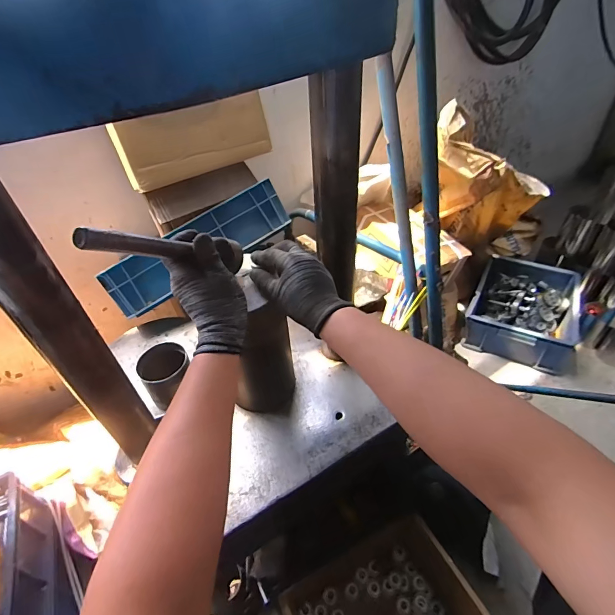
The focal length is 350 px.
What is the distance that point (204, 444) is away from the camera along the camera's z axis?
33.2 cm

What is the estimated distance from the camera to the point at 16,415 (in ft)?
3.336

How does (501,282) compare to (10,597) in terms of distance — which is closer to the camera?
(10,597)

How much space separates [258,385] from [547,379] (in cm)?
99.5

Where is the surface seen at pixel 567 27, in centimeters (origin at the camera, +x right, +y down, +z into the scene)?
(92.0, -100.1, 128.2)

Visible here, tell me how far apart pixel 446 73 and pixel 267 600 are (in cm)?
162.3

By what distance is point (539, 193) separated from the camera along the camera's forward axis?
1054 millimetres

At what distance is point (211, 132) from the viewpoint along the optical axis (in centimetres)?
70.8

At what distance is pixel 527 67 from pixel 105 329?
1790 mm

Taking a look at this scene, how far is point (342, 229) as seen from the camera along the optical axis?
0.517 meters

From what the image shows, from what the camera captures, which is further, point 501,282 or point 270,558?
point 501,282

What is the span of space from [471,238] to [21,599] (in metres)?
1.443

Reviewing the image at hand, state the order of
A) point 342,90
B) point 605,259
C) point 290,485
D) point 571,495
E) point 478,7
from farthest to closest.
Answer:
point 605,259
point 478,7
point 290,485
point 342,90
point 571,495

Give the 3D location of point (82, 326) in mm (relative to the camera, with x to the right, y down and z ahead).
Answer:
(-269, 21, 397)

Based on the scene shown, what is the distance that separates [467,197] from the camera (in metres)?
1.074

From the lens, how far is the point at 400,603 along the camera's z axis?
2.473 ft

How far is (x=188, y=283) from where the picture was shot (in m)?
0.393

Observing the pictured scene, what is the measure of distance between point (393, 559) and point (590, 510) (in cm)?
68.0

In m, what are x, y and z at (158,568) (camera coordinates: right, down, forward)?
(-0.110, 0.191, 0.257)

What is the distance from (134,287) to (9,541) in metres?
0.531

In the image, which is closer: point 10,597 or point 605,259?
point 10,597

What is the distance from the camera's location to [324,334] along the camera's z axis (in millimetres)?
439

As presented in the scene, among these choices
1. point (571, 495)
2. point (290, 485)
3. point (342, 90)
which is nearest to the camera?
point (571, 495)
